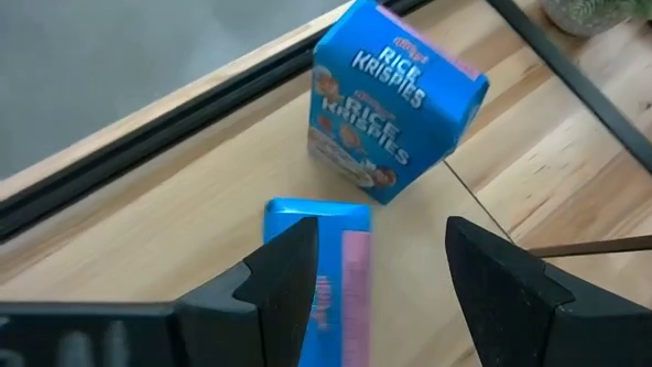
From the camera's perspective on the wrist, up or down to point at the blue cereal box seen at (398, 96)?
Up.
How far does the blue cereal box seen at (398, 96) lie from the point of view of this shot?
6.0 inches.
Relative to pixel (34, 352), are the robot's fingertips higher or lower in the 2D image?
Higher.
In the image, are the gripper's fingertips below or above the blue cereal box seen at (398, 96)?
Below.
